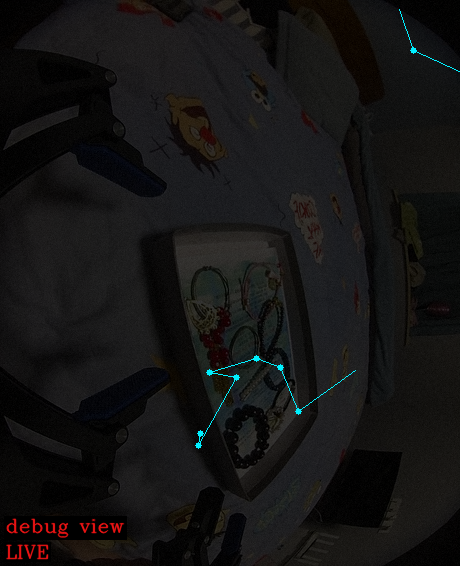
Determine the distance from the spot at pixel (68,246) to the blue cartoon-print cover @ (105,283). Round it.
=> 4 centimeters
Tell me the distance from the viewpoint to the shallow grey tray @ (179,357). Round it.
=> 16 centimeters
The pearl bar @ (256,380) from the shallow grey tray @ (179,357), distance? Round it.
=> 11 centimeters
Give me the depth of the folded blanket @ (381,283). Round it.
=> 96 centimeters
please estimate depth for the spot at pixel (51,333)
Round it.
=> 11 centimeters
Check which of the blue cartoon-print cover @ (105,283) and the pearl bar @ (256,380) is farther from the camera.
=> the pearl bar
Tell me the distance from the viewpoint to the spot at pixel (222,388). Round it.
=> 20 centimeters
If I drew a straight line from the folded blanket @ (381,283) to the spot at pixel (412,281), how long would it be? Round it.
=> 133 centimeters
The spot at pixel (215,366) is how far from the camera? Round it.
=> 19 centimeters
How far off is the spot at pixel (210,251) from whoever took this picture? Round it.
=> 21 centimeters
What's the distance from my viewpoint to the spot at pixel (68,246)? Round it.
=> 12 centimeters
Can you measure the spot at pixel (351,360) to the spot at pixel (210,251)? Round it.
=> 68 centimeters
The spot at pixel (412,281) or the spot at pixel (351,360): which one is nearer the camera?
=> the spot at pixel (351,360)
